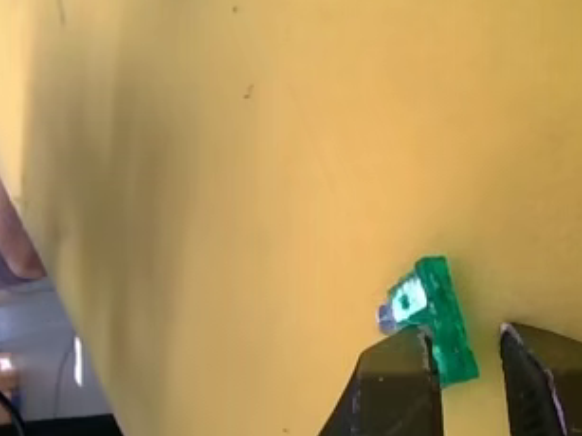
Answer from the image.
[INFO] the green fuse at [433, 315] camera depth: 10.7 centimetres
[INFO] nearer to lens (pixel [175, 31] / pixel [408, 264]): pixel [408, 264]
[INFO] depth of pixel [514, 338]: 9.3 centimetres
[INFO] pixel [211, 55] camera range: 18.2 centimetres
